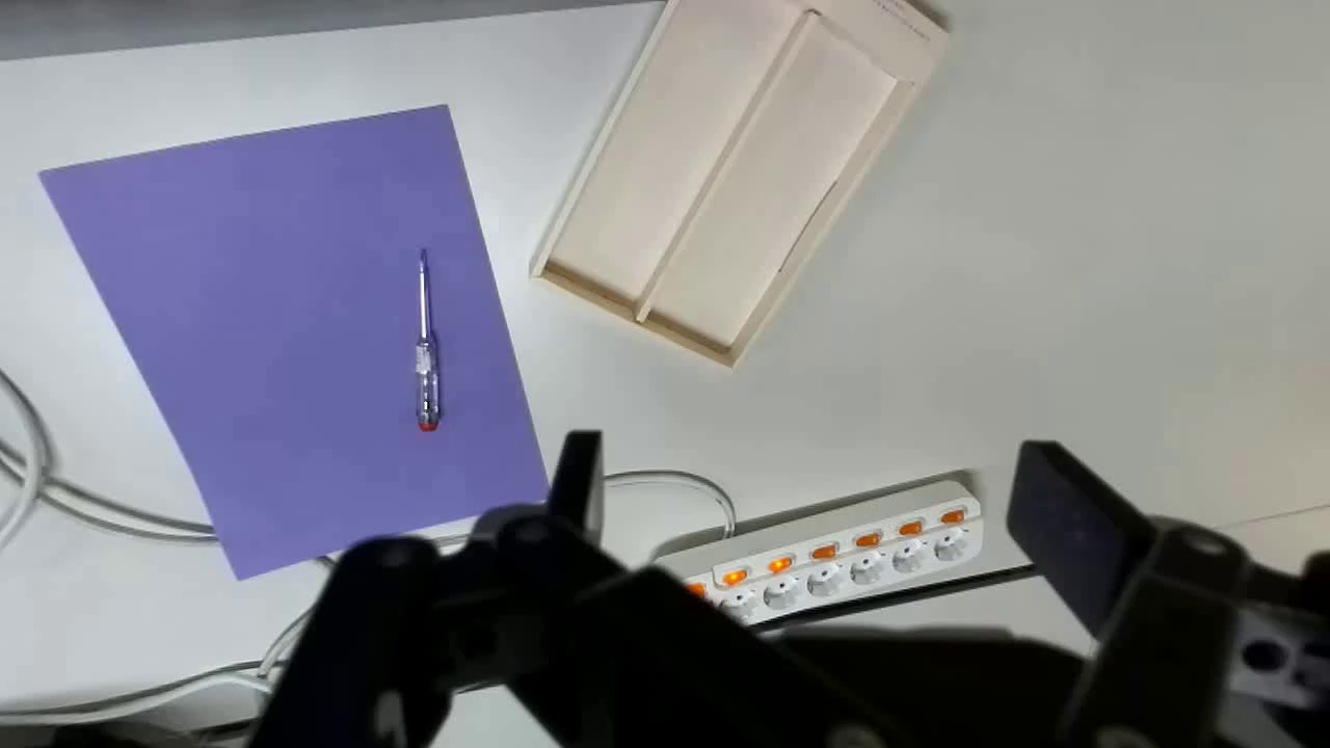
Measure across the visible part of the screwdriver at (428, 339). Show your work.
True size ≈ 12.6 cm
Endpoints: (428, 274), (428, 431)
Size in pixels = 431 − 274 = 157 px
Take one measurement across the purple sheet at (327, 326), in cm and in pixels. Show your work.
True size ≈ 25.7 cm
Endpoints: (143, 375), (494, 283)
Size in pixels = √((494 − 143)² + (375 − 283)²) = 363 px
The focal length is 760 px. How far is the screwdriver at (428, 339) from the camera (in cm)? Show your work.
Depth = focal length × true size ÷ size in pixels = 760 × 12.6 ÷ 157 = 61.0 cm
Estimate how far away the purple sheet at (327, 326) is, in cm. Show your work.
Depth = focal length × true size ÷ size in pixels = 760 × 25.7 ÷ 363 = 53.8 cm
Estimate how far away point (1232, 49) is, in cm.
60.1
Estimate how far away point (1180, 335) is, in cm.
71.4
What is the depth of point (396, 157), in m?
0.520
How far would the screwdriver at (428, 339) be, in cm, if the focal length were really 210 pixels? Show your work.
Depth = focal length × true size ÷ size in pixels = 210 × 12.6 ÷ 157 = 16.9 cm
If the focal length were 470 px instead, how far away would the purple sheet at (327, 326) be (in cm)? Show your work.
Depth = focal length × true size ÷ size in pixels = 470 × 25.7 ÷ 363 = 33.3 cm
